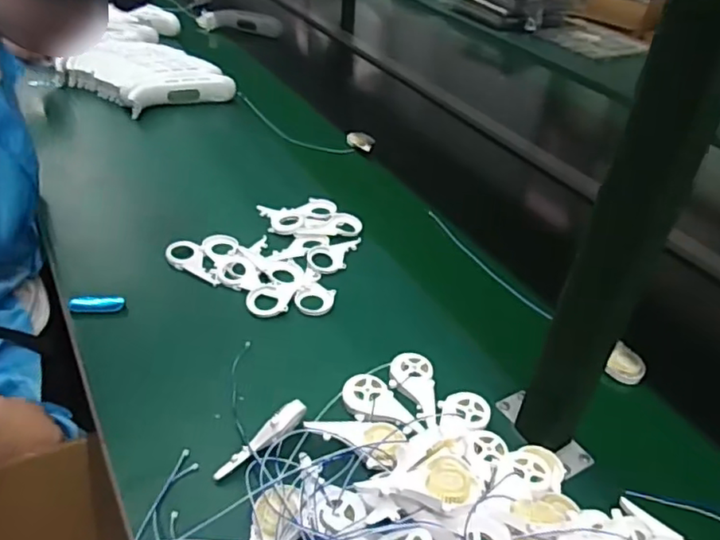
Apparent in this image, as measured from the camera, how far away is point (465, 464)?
0.496 m

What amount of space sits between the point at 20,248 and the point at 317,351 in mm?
472

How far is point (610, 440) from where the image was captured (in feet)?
2.103

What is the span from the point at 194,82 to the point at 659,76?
94.5 centimetres

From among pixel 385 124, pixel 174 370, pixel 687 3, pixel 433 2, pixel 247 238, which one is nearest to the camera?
pixel 687 3

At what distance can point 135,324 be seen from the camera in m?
0.664

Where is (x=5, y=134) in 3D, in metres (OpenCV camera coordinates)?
(-0.429, -0.164, 0.729)

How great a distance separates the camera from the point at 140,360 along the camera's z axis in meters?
0.614

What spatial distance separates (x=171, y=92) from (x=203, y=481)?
0.830 m

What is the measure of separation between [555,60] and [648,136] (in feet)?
4.933

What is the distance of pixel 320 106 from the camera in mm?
2483

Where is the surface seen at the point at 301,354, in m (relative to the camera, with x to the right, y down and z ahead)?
(-0.064, 0.092, 0.639)

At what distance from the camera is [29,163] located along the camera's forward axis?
78.3 cm

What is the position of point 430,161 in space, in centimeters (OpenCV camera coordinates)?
(26.7, -41.2, 222.4)

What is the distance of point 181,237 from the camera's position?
2.611 ft

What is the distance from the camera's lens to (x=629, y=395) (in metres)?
0.646

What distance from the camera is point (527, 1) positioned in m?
1.748

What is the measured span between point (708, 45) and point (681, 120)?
48mm

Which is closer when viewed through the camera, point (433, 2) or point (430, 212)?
point (430, 212)

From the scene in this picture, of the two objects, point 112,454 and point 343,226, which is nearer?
point 112,454

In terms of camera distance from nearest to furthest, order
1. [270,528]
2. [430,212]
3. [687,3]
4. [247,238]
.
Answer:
[687,3]
[270,528]
[247,238]
[430,212]

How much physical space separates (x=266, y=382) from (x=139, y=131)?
66.2 cm

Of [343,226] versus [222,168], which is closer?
[343,226]
